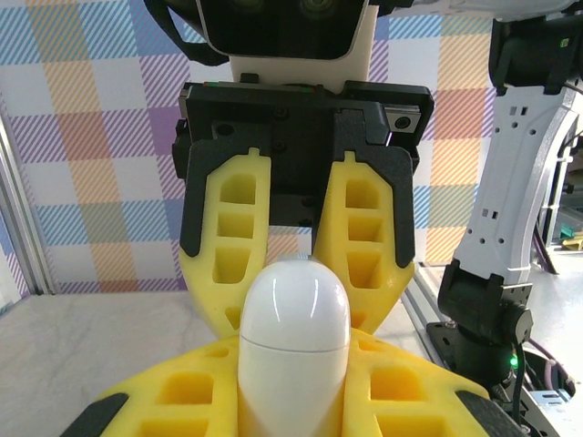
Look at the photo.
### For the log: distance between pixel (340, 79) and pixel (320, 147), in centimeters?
roughly 2.9 centimeters

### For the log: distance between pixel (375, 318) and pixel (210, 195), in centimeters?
roughly 5.9 centimeters

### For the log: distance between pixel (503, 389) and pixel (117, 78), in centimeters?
roughly 75.2 centimeters

